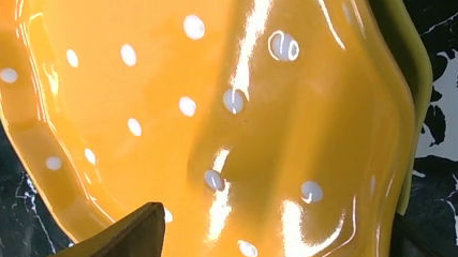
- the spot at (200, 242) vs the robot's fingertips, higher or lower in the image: lower
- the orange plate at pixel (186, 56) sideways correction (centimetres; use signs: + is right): -3
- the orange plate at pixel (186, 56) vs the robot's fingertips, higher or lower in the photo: higher
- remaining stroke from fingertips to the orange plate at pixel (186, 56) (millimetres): 39
